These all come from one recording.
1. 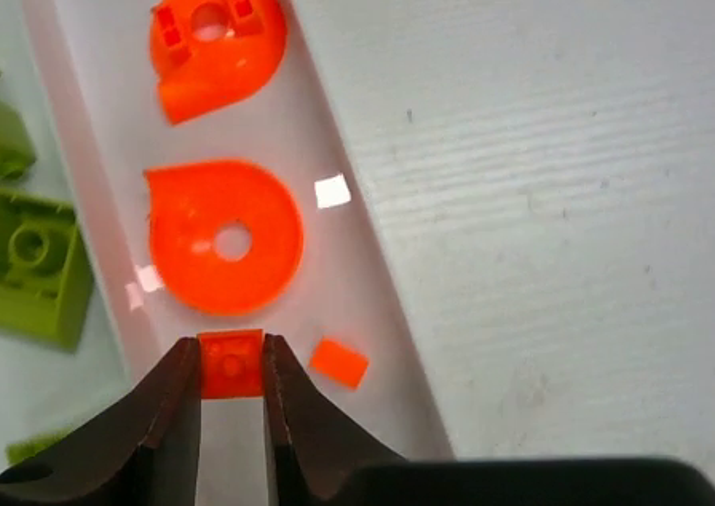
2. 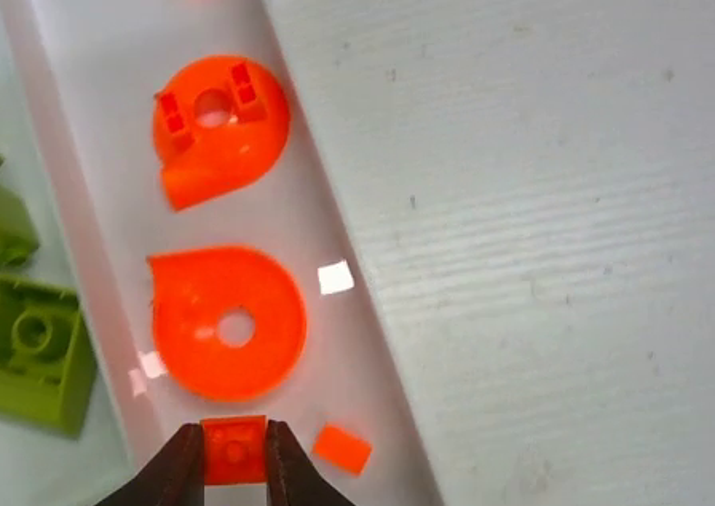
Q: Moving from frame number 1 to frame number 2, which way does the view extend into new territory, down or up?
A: up
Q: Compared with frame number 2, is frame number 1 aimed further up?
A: no
